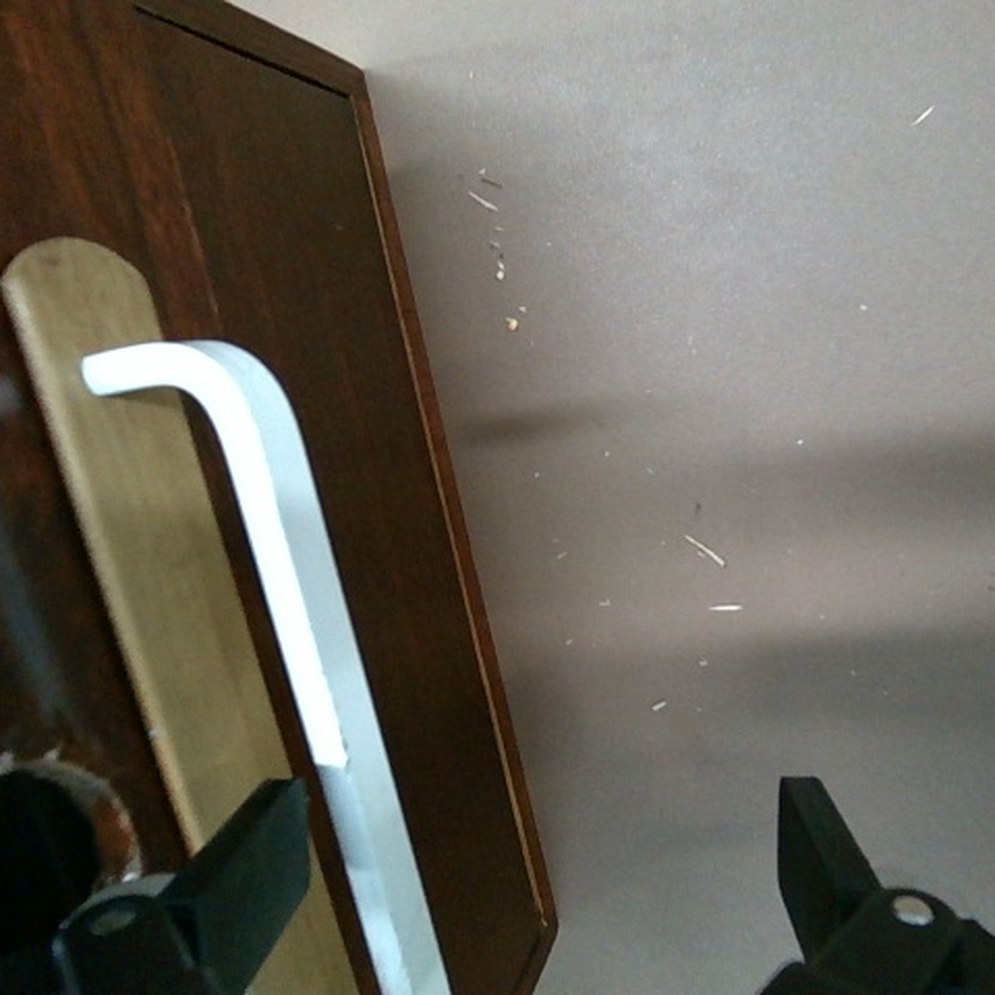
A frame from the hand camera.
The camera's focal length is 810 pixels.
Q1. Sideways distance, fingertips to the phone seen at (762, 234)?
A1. no phone visible

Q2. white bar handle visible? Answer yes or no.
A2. yes

